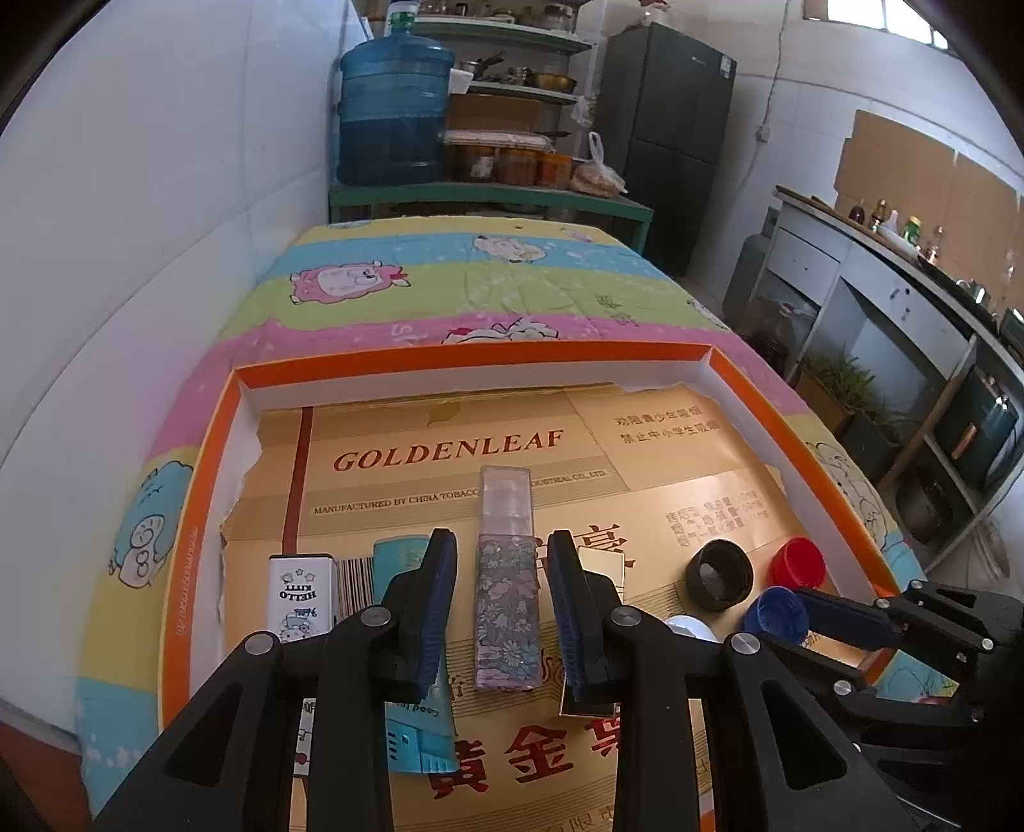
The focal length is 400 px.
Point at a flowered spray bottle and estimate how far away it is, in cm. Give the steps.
Location: (506, 576)
Opposite edges: (476, 579), (538, 578)
Apparent size = sqrt((538 - 476)**2 + (579 - 578)**2) = 62 px
Actual size ~ 2.0 cm
Depth = focal length * actual size / apparent size = 400 * 2.0 / 62 = 12.9 cm
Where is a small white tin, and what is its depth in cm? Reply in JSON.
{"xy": [303, 592], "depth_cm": 11.4}
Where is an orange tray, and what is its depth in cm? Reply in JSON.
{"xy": [192, 512], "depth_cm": 11.4}
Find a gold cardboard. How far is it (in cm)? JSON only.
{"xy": [672, 512], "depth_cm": 17.2}
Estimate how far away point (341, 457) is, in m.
0.177
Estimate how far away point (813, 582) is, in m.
0.141
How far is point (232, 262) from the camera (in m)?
0.287
